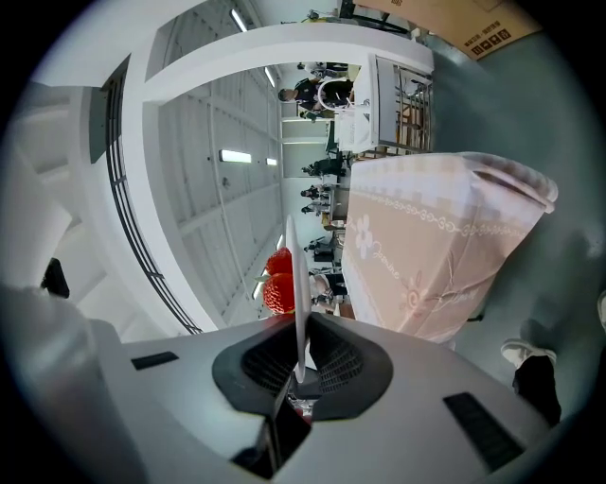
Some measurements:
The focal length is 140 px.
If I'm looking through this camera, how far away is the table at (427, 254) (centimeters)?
20.9 cm
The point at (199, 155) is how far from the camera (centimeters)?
172.8 cm
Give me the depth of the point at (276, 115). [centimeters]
417.4 cm
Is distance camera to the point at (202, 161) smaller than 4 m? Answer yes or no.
yes
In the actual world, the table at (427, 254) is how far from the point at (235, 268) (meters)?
3.332 m
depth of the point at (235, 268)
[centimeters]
296.1 cm
